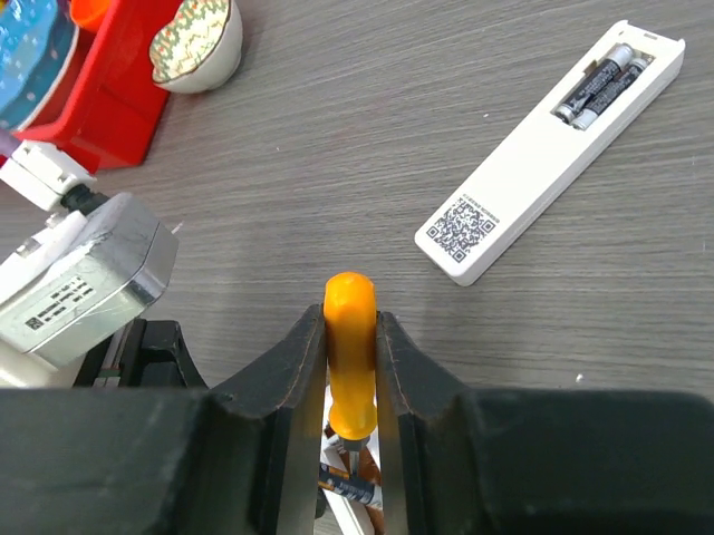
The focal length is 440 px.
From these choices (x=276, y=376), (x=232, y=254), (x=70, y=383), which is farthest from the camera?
(x=232, y=254)

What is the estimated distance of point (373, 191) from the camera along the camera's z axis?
0.273 meters

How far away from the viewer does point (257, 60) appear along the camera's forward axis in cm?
37.6

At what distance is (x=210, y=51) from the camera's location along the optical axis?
1.139ft

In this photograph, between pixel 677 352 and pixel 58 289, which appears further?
pixel 677 352

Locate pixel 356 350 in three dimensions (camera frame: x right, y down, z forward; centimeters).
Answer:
(-0.1, 2.5, 13.2)

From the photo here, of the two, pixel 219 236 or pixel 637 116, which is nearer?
pixel 637 116

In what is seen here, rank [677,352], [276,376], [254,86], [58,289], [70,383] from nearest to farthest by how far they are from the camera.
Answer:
[276,376]
[58,289]
[70,383]
[677,352]
[254,86]

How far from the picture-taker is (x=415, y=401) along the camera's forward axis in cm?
7.2

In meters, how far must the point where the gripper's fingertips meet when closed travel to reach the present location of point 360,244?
0.120

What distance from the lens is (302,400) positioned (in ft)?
0.239

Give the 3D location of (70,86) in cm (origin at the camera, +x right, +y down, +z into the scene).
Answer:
(-31.3, -19.7, 47.0)

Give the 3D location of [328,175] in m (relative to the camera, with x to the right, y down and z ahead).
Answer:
(-0.020, -0.062, 0.294)

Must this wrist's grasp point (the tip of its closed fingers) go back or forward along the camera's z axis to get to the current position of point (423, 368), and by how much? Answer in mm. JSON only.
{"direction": "back", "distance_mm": 58}

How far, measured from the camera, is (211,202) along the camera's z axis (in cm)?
34.4

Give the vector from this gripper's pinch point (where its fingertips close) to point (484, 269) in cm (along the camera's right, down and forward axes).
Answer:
(6.6, -1.7, 6.9)

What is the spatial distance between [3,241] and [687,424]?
63.5 centimetres

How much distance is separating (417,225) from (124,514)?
0.231 meters

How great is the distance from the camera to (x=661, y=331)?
0.591 ft

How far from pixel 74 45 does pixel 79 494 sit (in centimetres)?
58.2

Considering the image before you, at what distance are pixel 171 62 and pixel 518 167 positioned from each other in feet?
1.060

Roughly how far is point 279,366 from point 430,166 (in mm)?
194

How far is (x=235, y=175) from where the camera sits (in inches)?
13.37

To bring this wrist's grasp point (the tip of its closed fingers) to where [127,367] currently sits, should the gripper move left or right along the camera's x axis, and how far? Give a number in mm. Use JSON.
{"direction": "left", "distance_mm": 78}

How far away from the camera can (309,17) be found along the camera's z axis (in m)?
0.361

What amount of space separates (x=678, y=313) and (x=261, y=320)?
0.221 m

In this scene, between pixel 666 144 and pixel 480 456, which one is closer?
pixel 480 456
